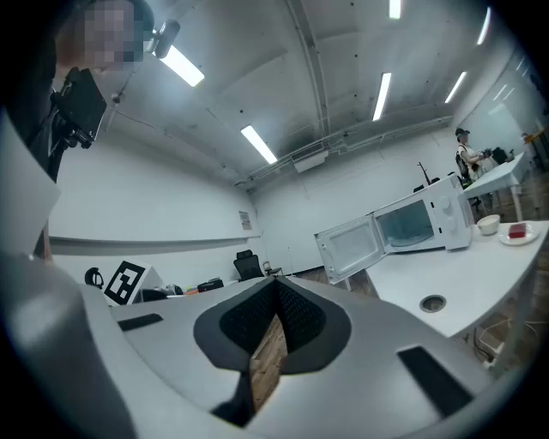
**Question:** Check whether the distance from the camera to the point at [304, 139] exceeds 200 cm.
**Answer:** yep

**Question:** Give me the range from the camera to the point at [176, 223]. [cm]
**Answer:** Roughly 177.2 cm from the viewpoint.

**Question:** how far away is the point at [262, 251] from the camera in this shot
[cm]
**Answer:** Approximately 379.0 cm.

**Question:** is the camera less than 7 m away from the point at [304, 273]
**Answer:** yep

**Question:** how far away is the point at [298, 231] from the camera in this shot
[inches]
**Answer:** The camera is 144.2 in from the point at [298, 231].

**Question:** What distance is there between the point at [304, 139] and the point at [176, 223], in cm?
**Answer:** That's roughly 341.5 cm.

